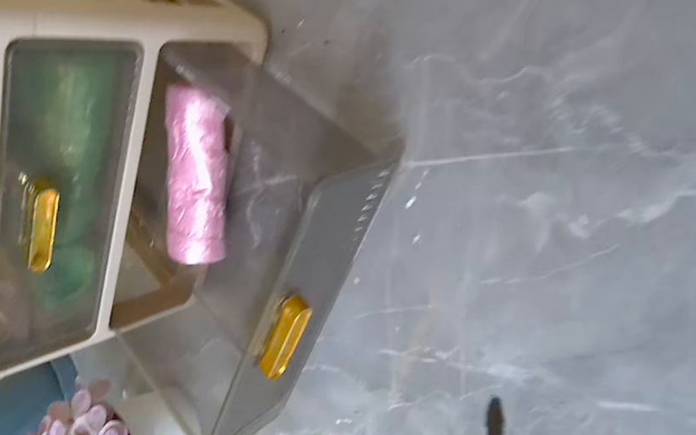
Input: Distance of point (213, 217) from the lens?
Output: The depth is 34.5 cm.
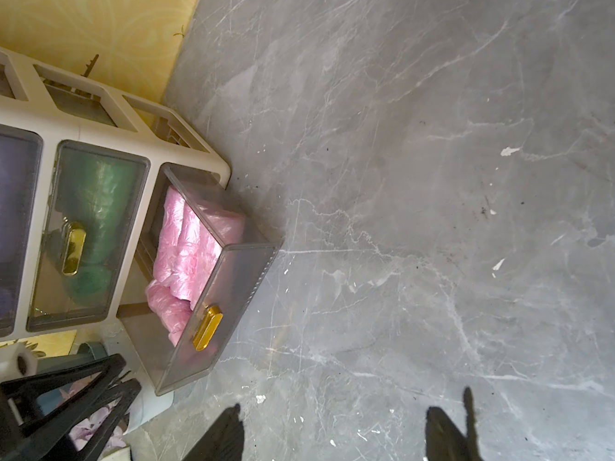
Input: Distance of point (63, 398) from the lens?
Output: The depth is 25.8 cm.
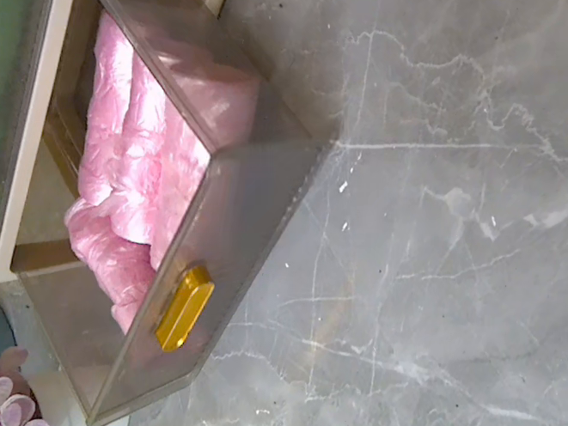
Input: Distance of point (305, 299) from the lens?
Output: The depth is 30.2 cm.
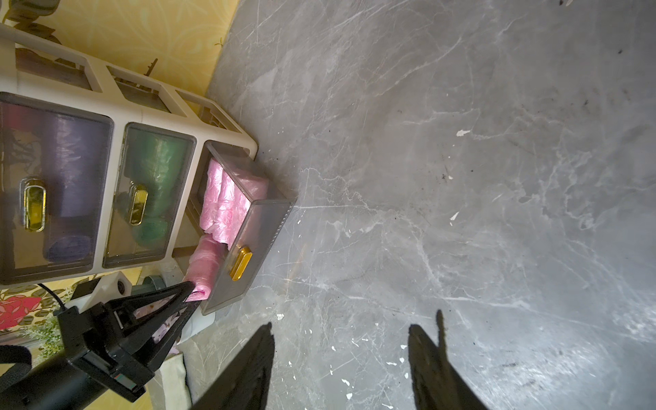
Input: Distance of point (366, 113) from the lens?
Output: The depth is 25.2 cm.
